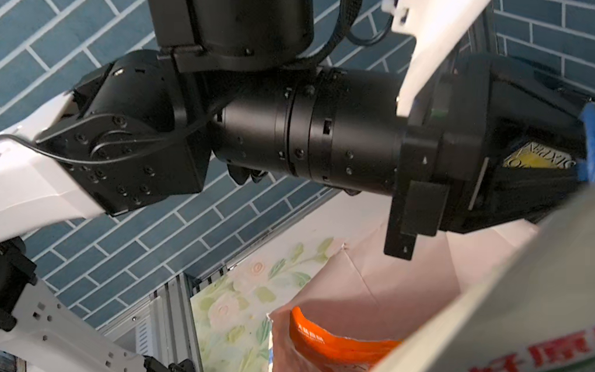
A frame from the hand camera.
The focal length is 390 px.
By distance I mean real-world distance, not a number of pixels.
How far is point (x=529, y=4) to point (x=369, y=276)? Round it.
About 57 cm, straight-line.
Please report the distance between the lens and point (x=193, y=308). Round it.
About 73 cm from the camera.
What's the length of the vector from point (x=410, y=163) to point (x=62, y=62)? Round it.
~57 cm
